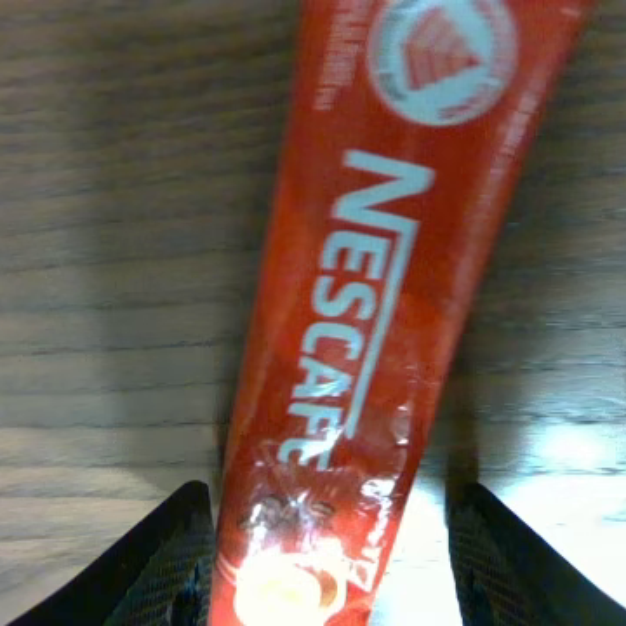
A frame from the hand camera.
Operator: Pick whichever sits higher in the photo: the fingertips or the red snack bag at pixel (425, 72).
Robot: The red snack bag at pixel (425, 72).
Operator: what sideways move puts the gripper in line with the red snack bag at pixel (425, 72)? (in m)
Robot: Right by 0.012 m.
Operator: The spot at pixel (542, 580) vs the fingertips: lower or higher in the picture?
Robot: Lower.
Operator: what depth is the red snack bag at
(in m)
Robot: 0.065 m.
